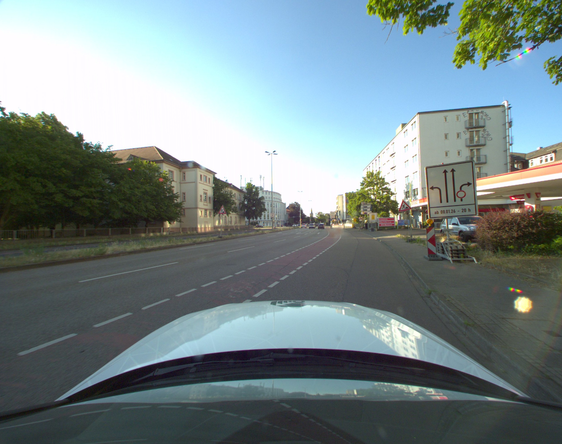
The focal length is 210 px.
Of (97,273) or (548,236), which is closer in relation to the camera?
(97,273)

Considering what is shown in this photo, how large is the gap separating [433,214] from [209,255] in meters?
9.65

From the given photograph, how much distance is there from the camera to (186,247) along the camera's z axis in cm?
1333

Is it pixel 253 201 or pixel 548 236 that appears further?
pixel 253 201

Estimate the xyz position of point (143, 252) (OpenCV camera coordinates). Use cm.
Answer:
(-722, 159, 1070)

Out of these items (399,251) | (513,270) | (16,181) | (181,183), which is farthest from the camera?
(181,183)

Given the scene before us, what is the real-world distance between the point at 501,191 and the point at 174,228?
4456 centimetres

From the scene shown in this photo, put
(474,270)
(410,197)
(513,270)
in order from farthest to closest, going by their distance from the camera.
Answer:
1. (410,197)
2. (474,270)
3. (513,270)

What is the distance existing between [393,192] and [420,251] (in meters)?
39.4

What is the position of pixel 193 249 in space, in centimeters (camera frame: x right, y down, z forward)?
(-535, 163, 1227)

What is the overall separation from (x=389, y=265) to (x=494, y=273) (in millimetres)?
2723

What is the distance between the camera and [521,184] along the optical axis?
47.1 ft

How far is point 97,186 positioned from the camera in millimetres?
21442

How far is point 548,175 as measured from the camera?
12.8m

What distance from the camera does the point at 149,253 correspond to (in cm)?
1044

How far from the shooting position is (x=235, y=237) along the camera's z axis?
68.3 feet

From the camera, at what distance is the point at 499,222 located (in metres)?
7.53

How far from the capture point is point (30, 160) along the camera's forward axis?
1613 centimetres

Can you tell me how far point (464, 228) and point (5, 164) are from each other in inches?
1300

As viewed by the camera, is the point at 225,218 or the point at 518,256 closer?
the point at 518,256

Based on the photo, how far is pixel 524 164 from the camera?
5606 centimetres

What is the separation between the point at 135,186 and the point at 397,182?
146 ft

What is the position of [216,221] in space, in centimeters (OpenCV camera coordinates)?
(-1794, 22, 5507)
